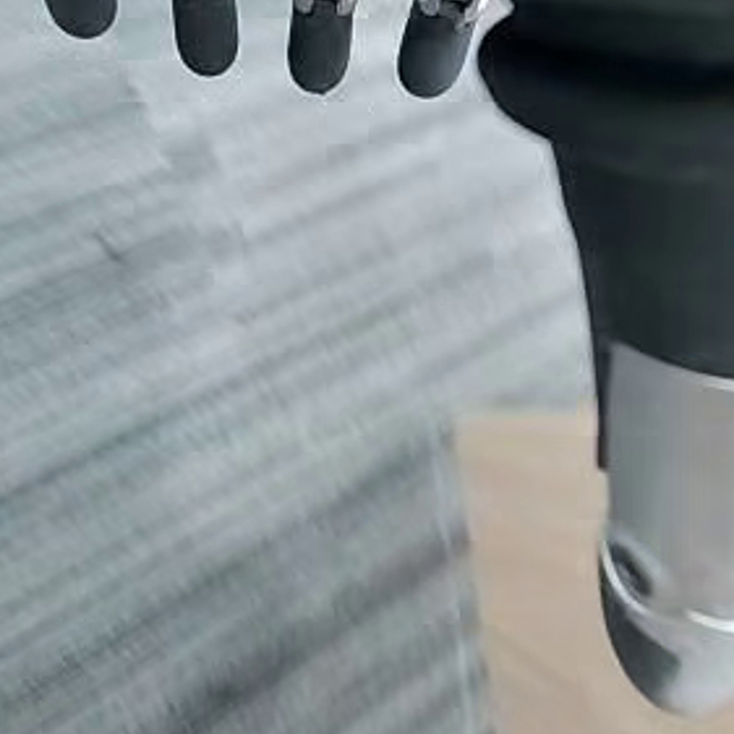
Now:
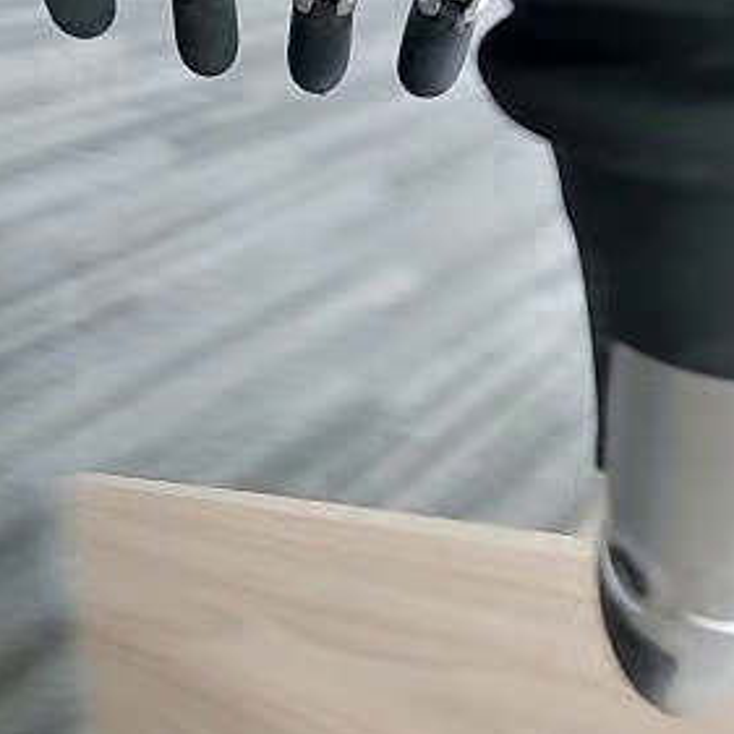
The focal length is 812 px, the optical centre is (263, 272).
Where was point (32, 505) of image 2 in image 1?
[416, 431]
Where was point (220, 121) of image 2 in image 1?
hidden
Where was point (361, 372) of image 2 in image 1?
hidden
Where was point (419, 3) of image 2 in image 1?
on the gripper
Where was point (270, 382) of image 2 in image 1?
hidden
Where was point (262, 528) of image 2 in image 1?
out of view
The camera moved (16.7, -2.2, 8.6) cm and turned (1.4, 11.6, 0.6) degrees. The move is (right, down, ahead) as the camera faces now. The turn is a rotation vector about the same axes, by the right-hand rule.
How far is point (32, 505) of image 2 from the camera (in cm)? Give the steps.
Same point in image 1: (416, 431)
Lens distortion: small
Without the rotation = (416, 431) rotated by (-1.4, -11.6, -0.6) degrees = (252, 448)
Shift in x = 252 − 32 = 220 px
Pixels from centre = 252 − 263 = -11 px
Depth = (focal length × move right − pixels from centre × move ahead) / shift = (812 × 16.7 − (-11) × 8.6) / 220 = (13560.4 − (-94.6)) / 220 = 13655 / 220 = 62.1 cm
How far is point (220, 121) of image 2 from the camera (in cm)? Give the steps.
Same point in image 1: hidden, so can't triangulate
Estimated depth ≈ 77.9 cm
